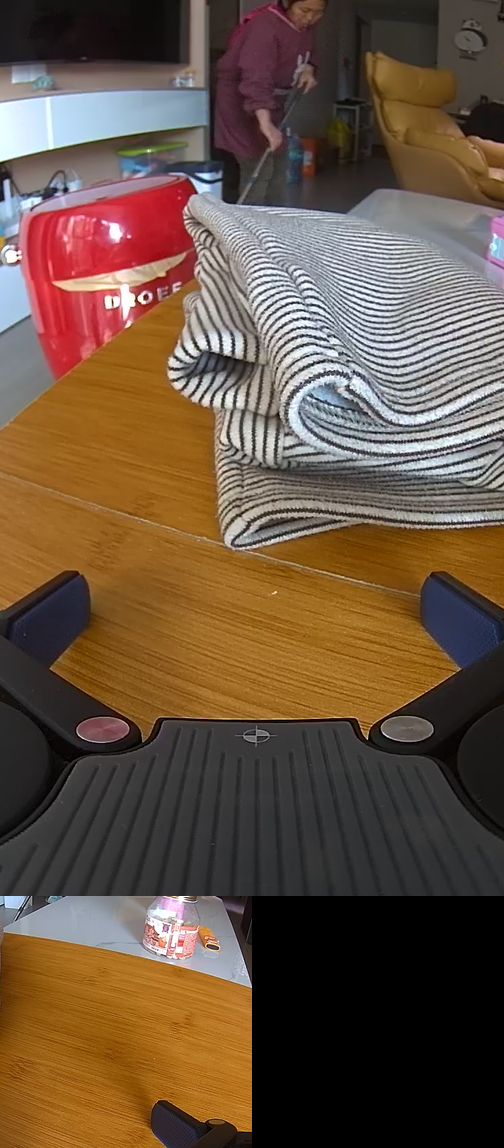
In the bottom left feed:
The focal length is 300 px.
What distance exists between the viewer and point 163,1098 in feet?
0.568

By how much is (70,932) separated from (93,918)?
0.139 m

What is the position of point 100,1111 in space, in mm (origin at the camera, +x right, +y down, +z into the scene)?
(-13, 48, 158)

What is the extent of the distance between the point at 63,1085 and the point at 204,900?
4.372ft

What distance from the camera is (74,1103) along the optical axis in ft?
0.522

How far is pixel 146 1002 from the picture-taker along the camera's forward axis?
25.4 centimetres

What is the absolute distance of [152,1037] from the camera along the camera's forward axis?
21.8cm

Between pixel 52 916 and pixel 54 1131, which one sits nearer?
pixel 54 1131

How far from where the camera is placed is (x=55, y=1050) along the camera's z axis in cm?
19.1

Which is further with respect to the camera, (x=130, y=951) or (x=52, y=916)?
(x=52, y=916)

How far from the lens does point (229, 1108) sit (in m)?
0.174

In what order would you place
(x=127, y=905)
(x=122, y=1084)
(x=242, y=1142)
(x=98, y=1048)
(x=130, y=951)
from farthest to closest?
(x=127, y=905), (x=130, y=951), (x=98, y=1048), (x=122, y=1084), (x=242, y=1142)

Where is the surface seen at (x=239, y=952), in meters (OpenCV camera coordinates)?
(0.318, -0.186, 0.766)

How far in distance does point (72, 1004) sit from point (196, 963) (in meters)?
0.467

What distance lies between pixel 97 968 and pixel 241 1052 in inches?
6.18

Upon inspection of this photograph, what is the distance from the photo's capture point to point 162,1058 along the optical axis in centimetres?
20.1

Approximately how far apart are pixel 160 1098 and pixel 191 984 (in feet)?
0.496

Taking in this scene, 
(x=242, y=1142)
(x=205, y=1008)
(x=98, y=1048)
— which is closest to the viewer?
(x=242, y=1142)

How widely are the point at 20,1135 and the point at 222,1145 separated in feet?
0.330

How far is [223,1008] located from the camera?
26.8 cm

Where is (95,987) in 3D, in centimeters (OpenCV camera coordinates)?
(-2.7, -3.0, 26.1)

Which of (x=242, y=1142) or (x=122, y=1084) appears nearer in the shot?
(x=242, y=1142)

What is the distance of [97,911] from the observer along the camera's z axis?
86.6 centimetres
